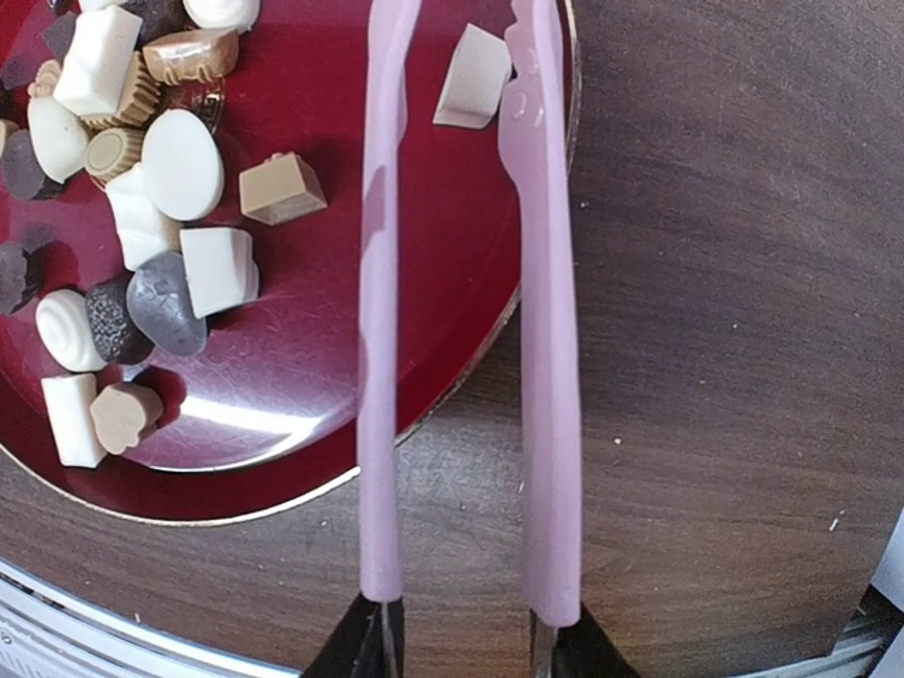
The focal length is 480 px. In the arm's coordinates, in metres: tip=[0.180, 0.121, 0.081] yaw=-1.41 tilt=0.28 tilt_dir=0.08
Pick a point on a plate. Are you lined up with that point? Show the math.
Plate: pixel (325, 375)
Going straight down, the gripper lands at: (461, 459)
Error right in the image ≈ -0.045 m
Error up in the image ≈ 0.034 m
Image right, in the arm's axes = (cos(yaw), sin(yaw)) = (cos(-1.41), sin(-1.41)) = (0.160, -0.987)
Image up, in the arm's axes = (-sin(yaw), cos(yaw)) = (0.987, 0.160)
Move = error right × image right + error up × image up = -0.045 × (0.160, -0.987) + 0.034 × (0.987, 0.160) = (0.026, 0.050) m
Target = tip + move = (0.180, 0.121) + (0.026, 0.050) = (0.206, 0.171) m
Distance to move = √(0.026² + 0.050²) = 0.056 m
Lined up (within 0.02 m)? 0.056 ≥ 0.02, so no
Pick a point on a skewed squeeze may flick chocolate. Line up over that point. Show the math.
Skewed squeeze may flick chocolate: pixel (473, 76)
Going straight down, the gripper lands at: (461, 459)
Error right in the image ≈ 0.006 m
Error up in the image ≈ 0.122 m
Image right, in the arm's axes = (cos(yaw), sin(yaw)) = (cos(-1.41), sin(-1.41)) = (0.160, -0.987)
Image up, in the arm's axes = (-sin(yaw), cos(yaw)) = (0.987, 0.160)
Move = error right × image right + error up × image up = 0.006 × (0.160, -0.987) + 0.122 × (0.987, 0.160) = (0.121, 0.014) m
Target = tip + move = (0.180, 0.121) + (0.121, 0.014) = (0.301, 0.135) m
Distance to move = √(0.121² + 0.014²) = 0.122 m
Lined up to begin with (within 0.02 m)? 0.122 ≥ 0.02, so no
